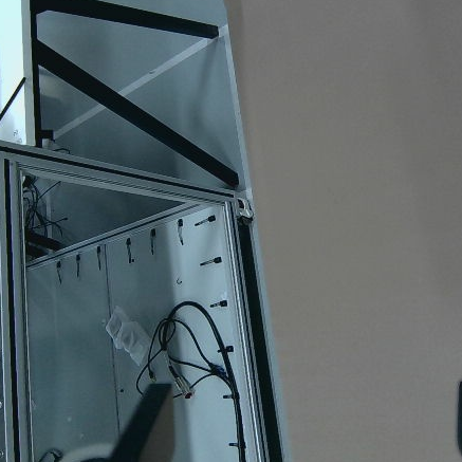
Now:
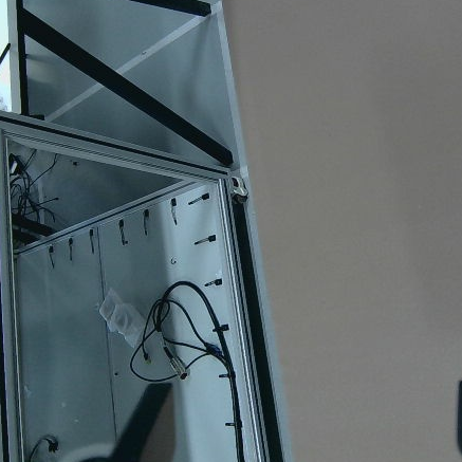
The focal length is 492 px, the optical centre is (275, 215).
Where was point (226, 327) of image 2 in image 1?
[231, 348]
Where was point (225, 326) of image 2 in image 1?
[230, 347]
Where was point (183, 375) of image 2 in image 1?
[188, 395]
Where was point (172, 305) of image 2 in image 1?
[178, 324]
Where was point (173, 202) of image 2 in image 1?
[180, 222]
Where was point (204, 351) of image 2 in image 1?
[209, 371]
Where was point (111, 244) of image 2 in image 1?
[118, 262]
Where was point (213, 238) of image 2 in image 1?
[218, 260]
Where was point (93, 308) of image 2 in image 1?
[100, 324]
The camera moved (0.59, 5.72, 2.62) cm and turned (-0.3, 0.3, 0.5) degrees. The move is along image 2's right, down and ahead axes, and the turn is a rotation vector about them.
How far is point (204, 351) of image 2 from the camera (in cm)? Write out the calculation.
In image 1: (209, 371)
Lens distortion: small
Corrected for the turn = (209, 371) rotated by (0.3, -0.3, -0.5) degrees = (208, 369)
Disparity in y = 369 - 351 = 18 px
Pixels from centre = 369 - 215 = 154 px
Depth = (focal length * move down - pixels from centre * move ahead) / disparity = (492 * 5.72 - 154 * 2.62) / 18 = (2814.24 - 403.48) / 18 = 2410.76 / 18 = 133.9 cm
